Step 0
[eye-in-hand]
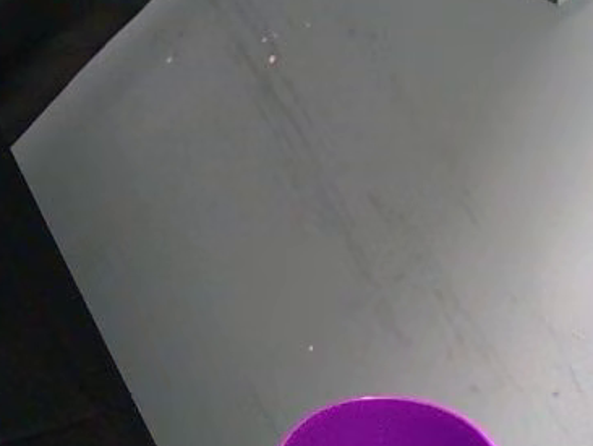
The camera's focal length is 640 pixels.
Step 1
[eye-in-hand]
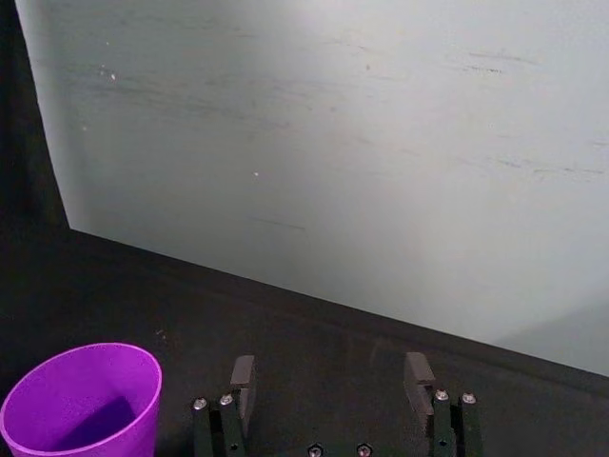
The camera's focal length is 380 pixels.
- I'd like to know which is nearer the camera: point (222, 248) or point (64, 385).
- Looks like point (64, 385).
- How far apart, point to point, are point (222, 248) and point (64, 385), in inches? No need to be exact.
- I'd say 24 inches.
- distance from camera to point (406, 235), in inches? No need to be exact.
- 27 inches, roughly.
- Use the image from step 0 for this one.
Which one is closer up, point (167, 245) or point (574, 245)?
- The nearer one is point (574, 245).
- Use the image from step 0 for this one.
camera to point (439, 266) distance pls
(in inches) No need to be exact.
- Its depth is about 27 inches.
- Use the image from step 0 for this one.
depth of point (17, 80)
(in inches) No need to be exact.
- Looks like 31 inches.
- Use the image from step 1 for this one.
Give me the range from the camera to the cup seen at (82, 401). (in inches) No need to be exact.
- It's roughly 8 inches from the lens.
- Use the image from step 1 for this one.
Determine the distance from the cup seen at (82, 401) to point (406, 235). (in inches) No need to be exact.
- Straight line: 22 inches.
